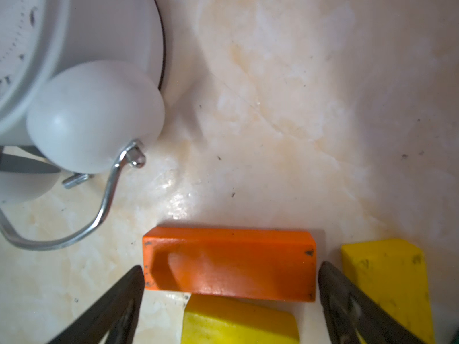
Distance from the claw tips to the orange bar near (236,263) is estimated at 0.9 centimetres.
